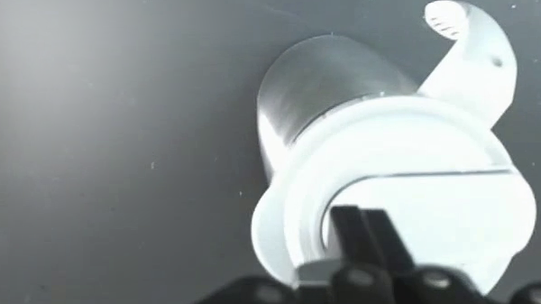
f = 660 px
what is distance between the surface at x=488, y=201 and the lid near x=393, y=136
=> 3.4 centimetres
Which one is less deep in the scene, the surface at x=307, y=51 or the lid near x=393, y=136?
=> the lid near x=393, y=136
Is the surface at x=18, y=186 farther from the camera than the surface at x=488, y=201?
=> yes
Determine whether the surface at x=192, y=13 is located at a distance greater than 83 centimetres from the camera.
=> no
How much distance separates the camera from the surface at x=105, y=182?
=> 47.3 centimetres
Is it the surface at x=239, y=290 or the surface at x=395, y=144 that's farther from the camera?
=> the surface at x=395, y=144
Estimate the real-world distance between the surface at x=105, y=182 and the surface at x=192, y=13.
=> 13.5 centimetres
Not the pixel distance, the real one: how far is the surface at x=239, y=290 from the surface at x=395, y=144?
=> 9.5 centimetres
